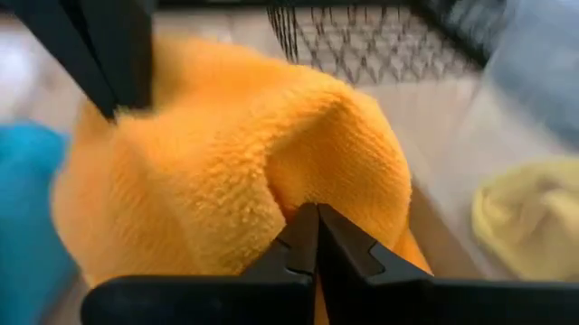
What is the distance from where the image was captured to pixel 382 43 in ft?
1.257

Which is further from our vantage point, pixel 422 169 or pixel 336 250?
pixel 422 169

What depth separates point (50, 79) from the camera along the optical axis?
27.6 centimetres

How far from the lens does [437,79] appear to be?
0.341 meters

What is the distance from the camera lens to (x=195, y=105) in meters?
0.087

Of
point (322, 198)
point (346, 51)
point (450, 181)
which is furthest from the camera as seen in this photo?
point (346, 51)

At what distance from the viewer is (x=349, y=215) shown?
10.0cm

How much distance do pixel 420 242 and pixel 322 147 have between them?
142 millimetres

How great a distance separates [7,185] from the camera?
148 mm

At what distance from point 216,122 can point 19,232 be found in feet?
0.447

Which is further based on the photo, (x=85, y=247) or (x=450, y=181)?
(x=450, y=181)

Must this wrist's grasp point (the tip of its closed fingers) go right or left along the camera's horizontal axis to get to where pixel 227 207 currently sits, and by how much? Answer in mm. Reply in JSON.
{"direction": "left", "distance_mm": 27}

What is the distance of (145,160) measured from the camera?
0.077 meters

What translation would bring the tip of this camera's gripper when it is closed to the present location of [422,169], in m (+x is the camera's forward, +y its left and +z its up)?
(0.134, -0.099, 0.014)

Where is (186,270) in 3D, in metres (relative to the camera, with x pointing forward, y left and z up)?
(0.083, 0.030, -0.031)

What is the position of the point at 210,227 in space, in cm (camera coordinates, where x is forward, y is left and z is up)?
(7.7, 2.1, -1.7)

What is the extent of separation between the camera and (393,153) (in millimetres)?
96

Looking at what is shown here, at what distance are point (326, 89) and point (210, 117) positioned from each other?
0.113ft

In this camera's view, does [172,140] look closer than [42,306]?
Yes

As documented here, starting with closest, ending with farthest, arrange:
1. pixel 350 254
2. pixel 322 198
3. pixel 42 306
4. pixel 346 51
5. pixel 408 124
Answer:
pixel 350 254, pixel 322 198, pixel 42 306, pixel 408 124, pixel 346 51

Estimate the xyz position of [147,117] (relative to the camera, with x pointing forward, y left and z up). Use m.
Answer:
(0.085, 0.042, 0.013)

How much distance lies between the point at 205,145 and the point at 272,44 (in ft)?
1.015

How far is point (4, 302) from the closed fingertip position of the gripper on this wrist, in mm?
147

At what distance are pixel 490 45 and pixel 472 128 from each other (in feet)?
0.515

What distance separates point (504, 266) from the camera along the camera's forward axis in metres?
0.189

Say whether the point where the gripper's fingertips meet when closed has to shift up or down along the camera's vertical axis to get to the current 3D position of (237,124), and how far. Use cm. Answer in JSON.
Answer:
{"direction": "up", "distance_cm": 2.9}

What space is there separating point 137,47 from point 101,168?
0.036 metres
